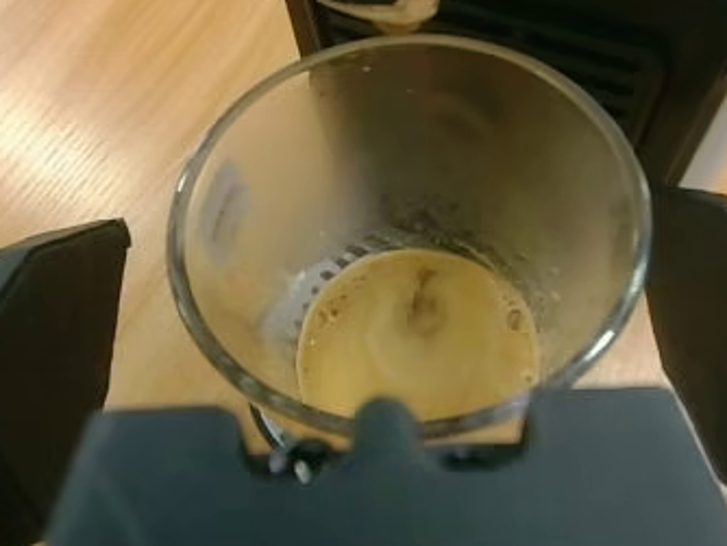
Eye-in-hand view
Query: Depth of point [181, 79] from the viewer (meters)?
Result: about 0.270 m
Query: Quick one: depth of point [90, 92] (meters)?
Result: about 0.271 m
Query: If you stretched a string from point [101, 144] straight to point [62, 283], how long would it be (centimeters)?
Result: about 17.5 cm
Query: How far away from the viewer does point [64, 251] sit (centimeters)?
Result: about 10.1 cm
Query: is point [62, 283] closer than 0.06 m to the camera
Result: no
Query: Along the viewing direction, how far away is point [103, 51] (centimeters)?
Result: about 28.3 cm
